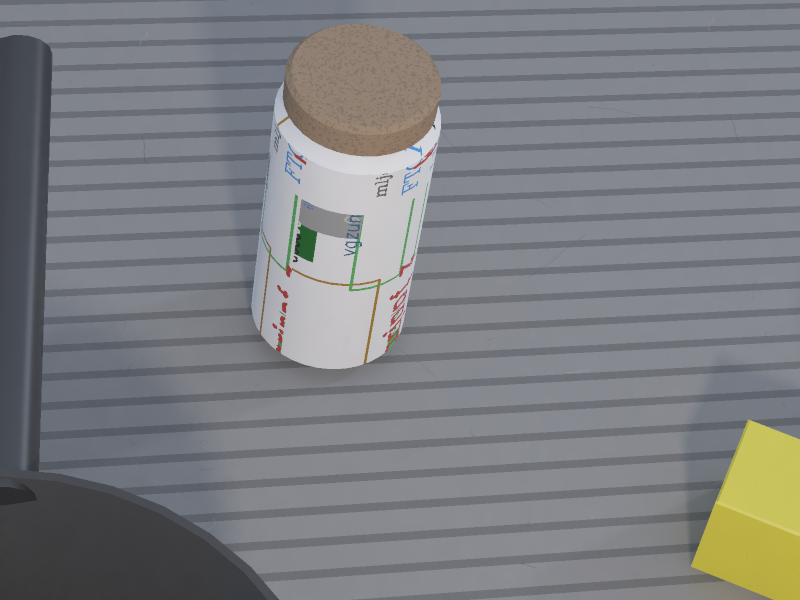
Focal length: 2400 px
Query: Compute the depth of the jar at (x=345, y=194) in camera coordinates.
A. 854 millimetres
B. 576 millimetres
C. 1267 millimetres
Result: A.
Query: Please determine whether the spot at (x=293, y=86) is closer to the camera than the spot at (x=268, y=88).
A. Yes
B. No
Result: A.
Query: How far away does the spot at (x=799, y=488) sit from the point where this was shot?
A. 874 millimetres
B. 1590 millimetres
Result: A.
Query: Work out how far the spot at (x=314, y=493) is from the camera's viewpoint.
A. 898 millimetres
B. 1276 millimetres
Result: A.
Query: Say the depth of the spot at (x=775, y=491).
A. 422 millimetres
B. 871 millimetres
Result: B.
Query: Estimate, in the real 3D scene, the distance from the spot at (x=775, y=491) to the jar at (x=345, y=194).
A. 190 millimetres
B. 99 millimetres
Result: A.
Query: From the camera, how far is the spot at (x=96, y=156)?
A. 2160 millimetres
B. 996 millimetres
C. 4685 millimetres
Result: B.
Query: distance from camera to the spot at (x=756, y=254)?
A. 1006 millimetres
B. 1917 millimetres
C. 3655 millimetres
Result: A.
